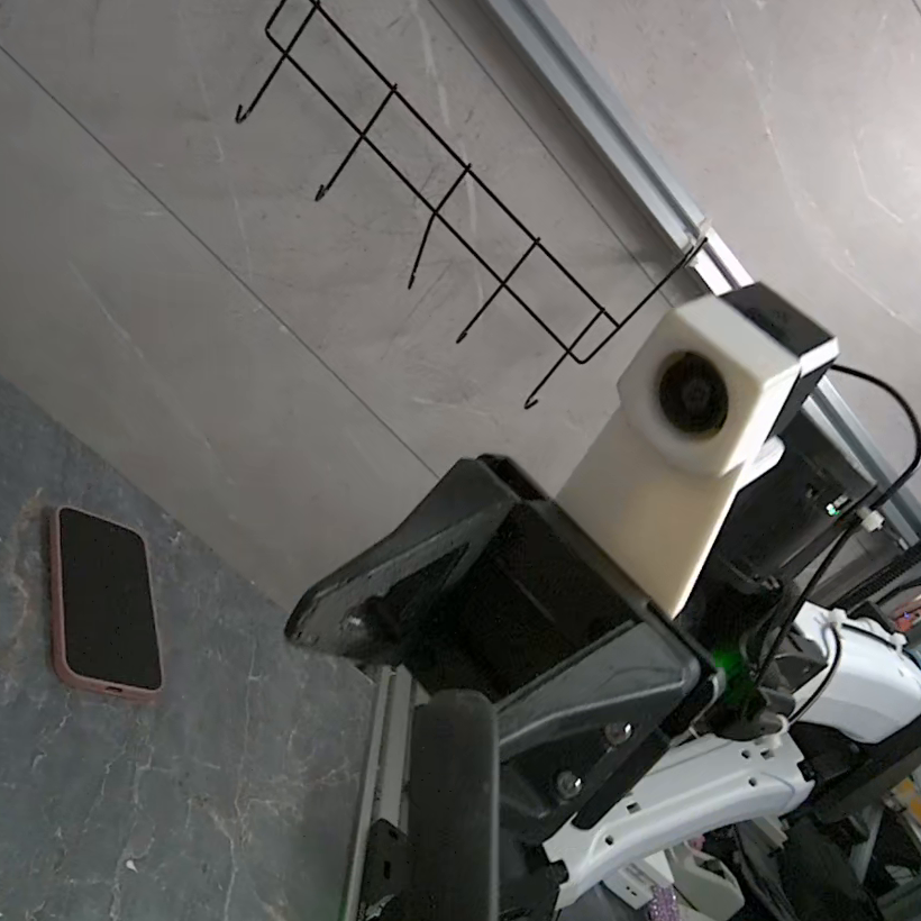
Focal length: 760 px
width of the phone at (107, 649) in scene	3 in
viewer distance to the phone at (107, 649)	20 in
